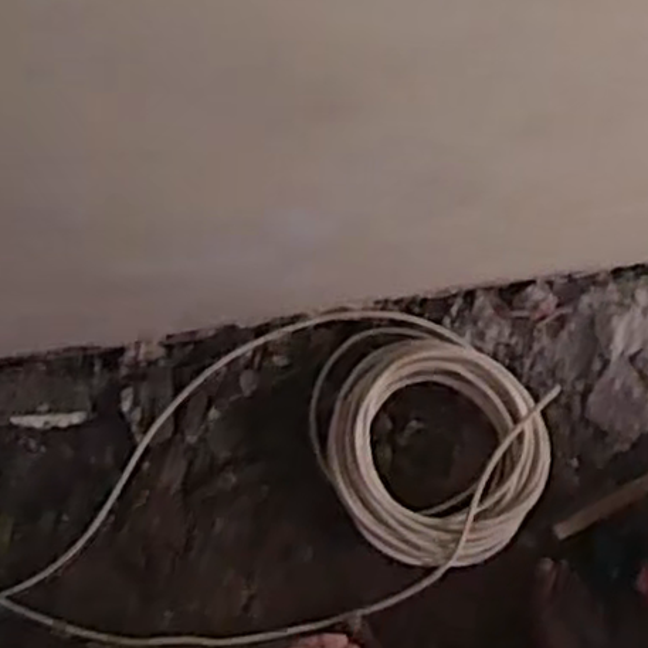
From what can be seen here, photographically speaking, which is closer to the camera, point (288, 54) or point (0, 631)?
point (288, 54)

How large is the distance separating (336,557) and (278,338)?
0.318 m

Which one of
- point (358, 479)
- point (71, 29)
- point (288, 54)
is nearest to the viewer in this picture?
point (71, 29)

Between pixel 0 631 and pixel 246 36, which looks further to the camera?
pixel 0 631

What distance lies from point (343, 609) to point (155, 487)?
314mm

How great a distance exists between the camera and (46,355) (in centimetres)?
153.0

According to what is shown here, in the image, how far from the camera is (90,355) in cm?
151.9

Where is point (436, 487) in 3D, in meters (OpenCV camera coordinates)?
(0.159, 0.233, 1.469)

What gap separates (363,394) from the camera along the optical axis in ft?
4.602

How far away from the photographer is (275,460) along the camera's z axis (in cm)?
146.6

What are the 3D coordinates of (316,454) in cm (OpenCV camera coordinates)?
(-1.0, 18.1, 144.4)

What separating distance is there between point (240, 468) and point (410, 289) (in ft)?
1.134

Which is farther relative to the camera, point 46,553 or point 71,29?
point 46,553

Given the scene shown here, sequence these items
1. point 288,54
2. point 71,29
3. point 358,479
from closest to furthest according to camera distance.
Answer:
point 71,29, point 288,54, point 358,479

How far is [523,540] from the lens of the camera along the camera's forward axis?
4.608 ft

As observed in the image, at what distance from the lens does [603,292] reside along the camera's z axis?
1424 millimetres

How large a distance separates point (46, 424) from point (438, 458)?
0.551 meters

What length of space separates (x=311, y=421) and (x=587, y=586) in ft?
1.448

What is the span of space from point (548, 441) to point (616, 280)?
24.9 cm

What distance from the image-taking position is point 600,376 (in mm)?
1410

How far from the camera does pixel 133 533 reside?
1.467m

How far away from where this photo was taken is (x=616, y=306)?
1.409 meters

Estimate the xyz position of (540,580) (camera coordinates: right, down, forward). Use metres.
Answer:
(0.294, 0.348, 1.379)
